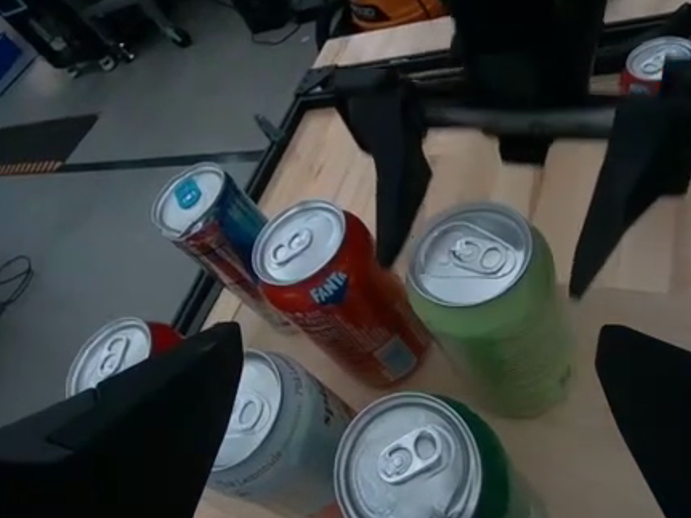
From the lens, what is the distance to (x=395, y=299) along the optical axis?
29.1cm

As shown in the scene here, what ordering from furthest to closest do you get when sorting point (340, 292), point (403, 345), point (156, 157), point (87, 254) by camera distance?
point (156, 157) > point (87, 254) > point (403, 345) > point (340, 292)

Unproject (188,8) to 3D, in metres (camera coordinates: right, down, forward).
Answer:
(-1.127, -1.803, 3.801)

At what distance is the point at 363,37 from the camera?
2.893 ft

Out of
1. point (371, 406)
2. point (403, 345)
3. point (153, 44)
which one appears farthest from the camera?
point (153, 44)

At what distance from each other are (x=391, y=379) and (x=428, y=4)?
207.8 cm

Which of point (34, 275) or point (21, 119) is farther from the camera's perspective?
point (21, 119)

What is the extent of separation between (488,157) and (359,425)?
0.49 metres

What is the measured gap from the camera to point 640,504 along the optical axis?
243 millimetres

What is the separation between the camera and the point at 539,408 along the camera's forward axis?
0.28 m

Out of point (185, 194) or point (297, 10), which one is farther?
point (297, 10)

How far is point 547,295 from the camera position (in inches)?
8.58

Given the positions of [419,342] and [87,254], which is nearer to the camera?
[419,342]

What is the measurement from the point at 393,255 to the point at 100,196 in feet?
9.30

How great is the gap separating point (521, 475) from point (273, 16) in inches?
123.57

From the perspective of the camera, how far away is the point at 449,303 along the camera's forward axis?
0.689 ft

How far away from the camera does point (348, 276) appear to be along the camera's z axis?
257 mm

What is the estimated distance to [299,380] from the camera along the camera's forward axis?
0.23 m

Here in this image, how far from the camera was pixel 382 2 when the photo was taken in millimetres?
2154

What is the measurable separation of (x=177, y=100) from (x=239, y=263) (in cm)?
297.7

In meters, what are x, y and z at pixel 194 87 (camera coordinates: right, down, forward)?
(-0.859, -0.983, 3.028)

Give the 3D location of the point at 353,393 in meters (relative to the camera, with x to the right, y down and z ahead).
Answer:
(0.006, 0.090, 0.347)

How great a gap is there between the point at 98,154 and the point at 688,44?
3.15m
